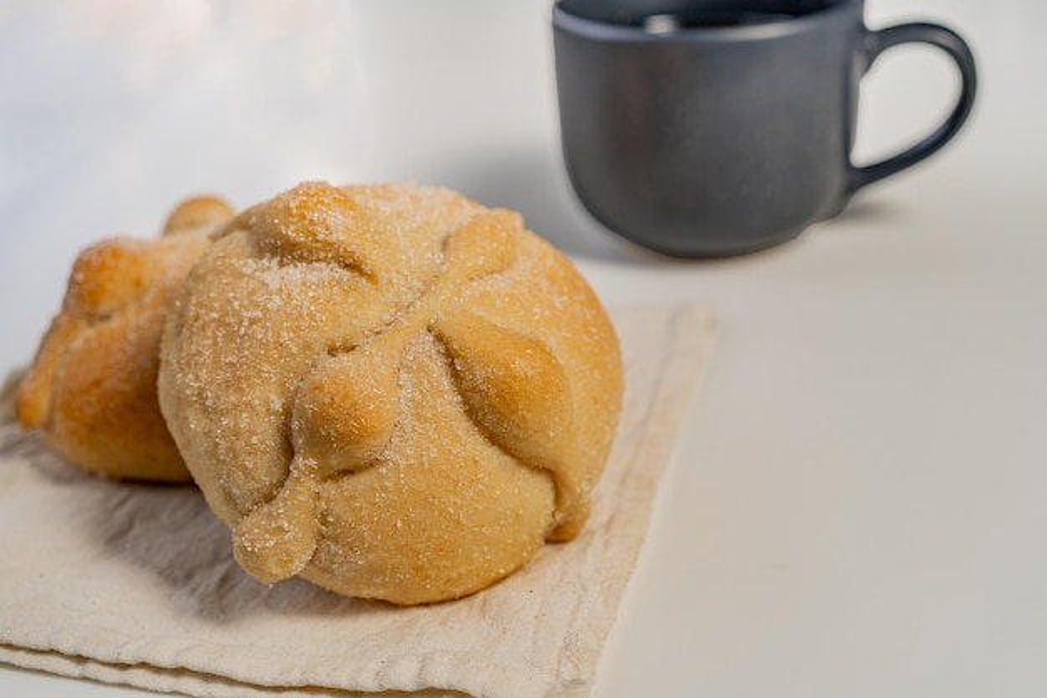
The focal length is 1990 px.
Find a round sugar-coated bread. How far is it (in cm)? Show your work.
Pixel: (390, 390)
Edges: (166, 330), (607, 447)
Span in pixels = sqrt((607 - 166)^2 + (447 - 330)^2) = 456 px
Real span: about 11.3 cm
Depth = focal length * real span / span in pixels = 1990 * 11.3 / 456 = 49.3 cm
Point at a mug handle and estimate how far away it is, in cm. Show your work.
Pixel: (954, 118)
Edges: (898, 171), (942, 27)
Span in pixels = sqrt((942 - 898)^2 + (171 - 27)^2) = 151 px
Real span: about 5.0 cm
Depth = focal length * real span / span in pixels = 1990 * 5.0 / 151 = 65.9 cm
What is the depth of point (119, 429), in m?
0.542
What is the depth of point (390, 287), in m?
0.498
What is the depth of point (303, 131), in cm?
82.2
